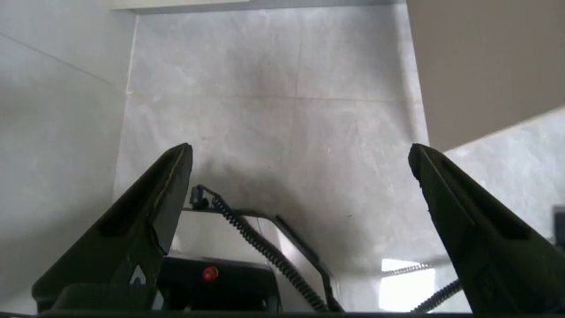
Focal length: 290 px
Query: What is the depth value of the point at x=93, y=185? Reply in plain English.
Result: Around 83.3 cm.
Query: How far is the point at x=342, y=24 from me, looking through this camera? Reply in plain English.
Result: Its depth is about 80.7 cm.
Query: Distance of the point at x=385, y=110 from the lens? Reply in plain English.
Result: I'd estimate 74.5 cm.
Query: What depth does the camera see the point at x=205, y=123 at? Reply in plain English.
Result: Estimated at 84.9 cm.
Query: Work out how far the point at x=92, y=66 is from the camera's viewpoint. Reply in plain English.
Result: Approximately 78.8 cm.
Query: So is the point at x=358, y=291 further from the camera than 100 cm, would you say? Return a boolean.
Result: False
Query: Quick check: how far is the point at x=342, y=24 from the point at x=93, y=185? Reply in plain English.
Result: 84.2 cm or so.
Query: Tell me how far into the scene the point at x=544, y=134 sits, measured from the camera. Reply in plain English.
Result: Around 68.8 cm.
